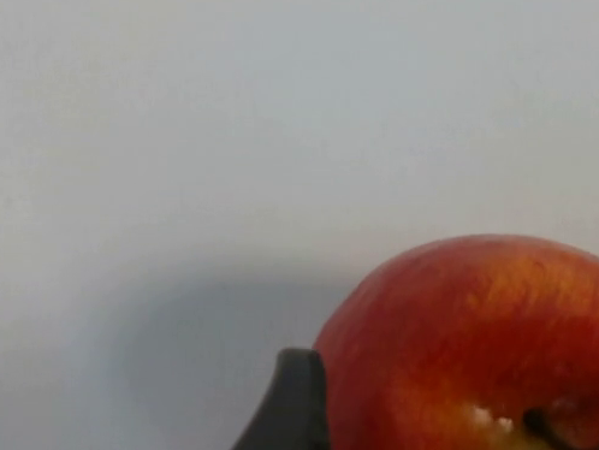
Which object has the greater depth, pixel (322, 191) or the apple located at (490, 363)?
pixel (322, 191)
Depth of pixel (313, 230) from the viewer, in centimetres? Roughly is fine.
20
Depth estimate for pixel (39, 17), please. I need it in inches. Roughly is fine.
9
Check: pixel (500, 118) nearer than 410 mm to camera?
Yes
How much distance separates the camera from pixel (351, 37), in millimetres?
221
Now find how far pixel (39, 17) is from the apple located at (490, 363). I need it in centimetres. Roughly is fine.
17
